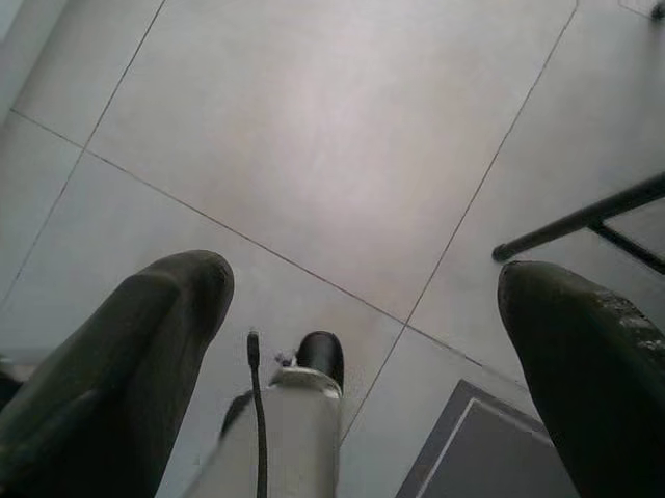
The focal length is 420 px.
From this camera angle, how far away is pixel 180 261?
0.087 m

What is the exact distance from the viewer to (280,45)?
623 millimetres

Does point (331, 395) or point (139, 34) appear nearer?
point (331, 395)

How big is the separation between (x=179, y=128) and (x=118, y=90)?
111 millimetres

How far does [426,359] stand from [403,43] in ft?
1.534

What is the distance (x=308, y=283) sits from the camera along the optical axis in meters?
0.634

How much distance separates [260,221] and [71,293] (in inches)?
12.51

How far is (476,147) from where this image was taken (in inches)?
24.30

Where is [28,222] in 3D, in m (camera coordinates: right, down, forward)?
(-0.474, -0.034, 0.653)

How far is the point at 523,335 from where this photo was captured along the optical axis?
0.297 feet

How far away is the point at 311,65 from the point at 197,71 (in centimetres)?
17.1

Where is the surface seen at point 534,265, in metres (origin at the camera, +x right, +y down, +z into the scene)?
(0.044, 0.005, 0.092)

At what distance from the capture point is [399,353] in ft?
2.043

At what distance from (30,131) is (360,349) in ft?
1.983

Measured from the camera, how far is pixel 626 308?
69 millimetres

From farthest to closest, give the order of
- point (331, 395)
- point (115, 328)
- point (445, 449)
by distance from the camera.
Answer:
point (445, 449)
point (331, 395)
point (115, 328)

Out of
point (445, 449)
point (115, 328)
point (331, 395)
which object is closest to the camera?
point (115, 328)

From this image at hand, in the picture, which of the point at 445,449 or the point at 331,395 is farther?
the point at 445,449

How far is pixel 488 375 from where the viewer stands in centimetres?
61.6

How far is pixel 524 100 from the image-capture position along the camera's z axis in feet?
2.016

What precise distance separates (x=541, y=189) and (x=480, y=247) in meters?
0.122

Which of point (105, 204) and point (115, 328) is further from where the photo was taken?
point (105, 204)

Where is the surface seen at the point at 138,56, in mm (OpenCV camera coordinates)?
(-294, -285, 634)
